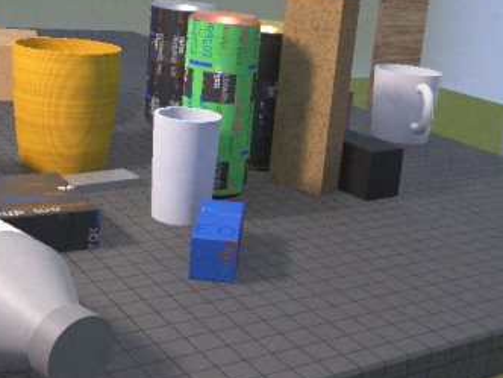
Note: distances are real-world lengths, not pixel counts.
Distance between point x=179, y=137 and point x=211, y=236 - 0.094 m
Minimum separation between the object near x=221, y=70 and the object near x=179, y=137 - 0.018 m
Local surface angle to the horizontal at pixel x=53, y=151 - 82 degrees
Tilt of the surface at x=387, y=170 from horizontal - 90 degrees
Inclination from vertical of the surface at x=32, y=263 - 63 degrees
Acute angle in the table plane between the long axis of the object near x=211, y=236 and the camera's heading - 1 degree
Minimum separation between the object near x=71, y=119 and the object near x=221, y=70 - 0.059 m
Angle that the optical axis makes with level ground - 17 degrees
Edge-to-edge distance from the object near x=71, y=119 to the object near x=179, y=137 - 0.082 m
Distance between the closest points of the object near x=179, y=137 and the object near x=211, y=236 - 0.021 m
